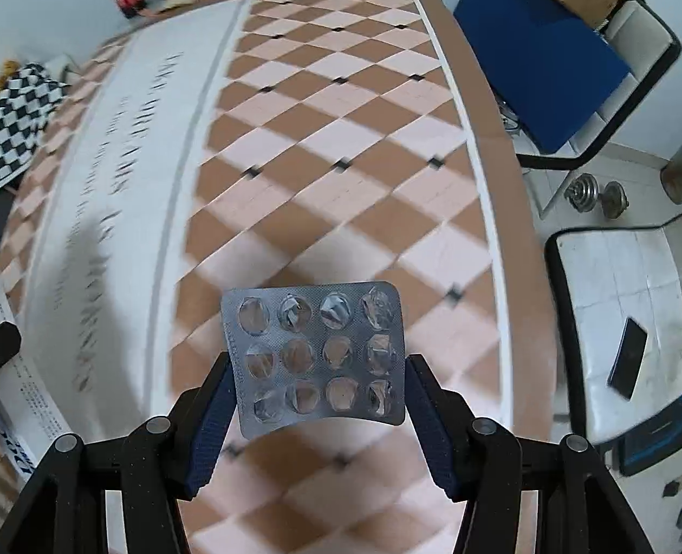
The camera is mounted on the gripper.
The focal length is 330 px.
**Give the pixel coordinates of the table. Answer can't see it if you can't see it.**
<323, 123>

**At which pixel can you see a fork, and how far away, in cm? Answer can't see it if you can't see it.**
can't see it

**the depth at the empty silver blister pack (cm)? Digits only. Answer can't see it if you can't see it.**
12.1

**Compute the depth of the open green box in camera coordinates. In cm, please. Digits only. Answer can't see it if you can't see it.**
can't see it

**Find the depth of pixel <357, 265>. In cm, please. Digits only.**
26.0

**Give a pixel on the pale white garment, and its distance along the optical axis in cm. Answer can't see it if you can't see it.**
can't see it

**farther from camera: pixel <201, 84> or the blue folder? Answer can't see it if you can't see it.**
blue folder

